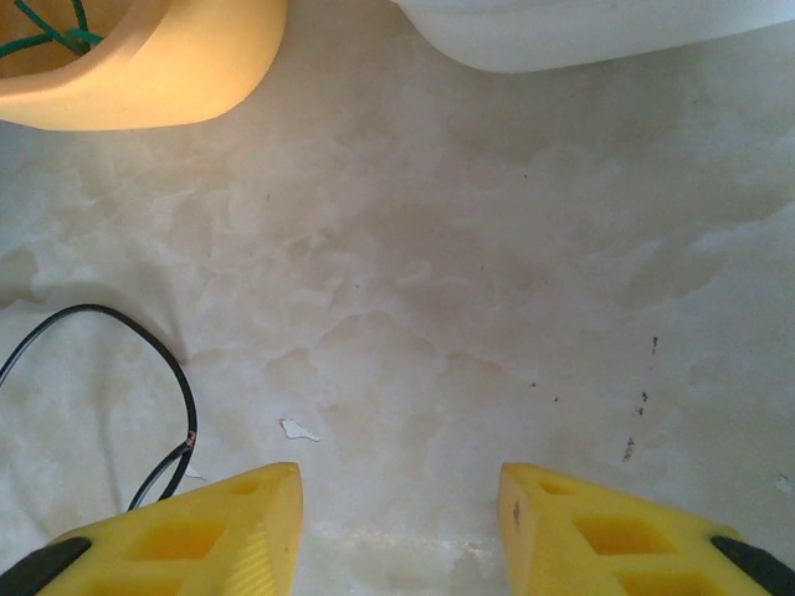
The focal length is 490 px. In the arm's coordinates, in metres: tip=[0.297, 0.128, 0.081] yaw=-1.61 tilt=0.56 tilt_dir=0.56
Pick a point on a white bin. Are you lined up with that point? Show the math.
White bin: at (501, 36)
Where the gripper would land: (471, 411)
Gap right in the picture ≈ 0.015 m
Gap up in the picture ≈ 0.100 m
Picture right, in the arm's axes = (cos(yaw), sin(yaw)) = (cos(-1.61), sin(-1.61)) = (-0.039, -0.999)
Picture up, in the arm's axes = (-sin(yaw), cos(yaw)) = (0.999, -0.039)
Move = gap right × picture right + gap up × picture up = 0.015 × (-0.039, -0.999) + 0.100 × (0.999, -0.039) = (0.099, -0.019) m
New position = tip + move = (0.297, 0.128) + (0.099, -0.019) = (0.396, 0.109) m
Distance to move = √(0.099² + (-0.019)²) = 0.101 m
Lined up (within 0.02 m)? 0.101 ≥ 0.02, so no
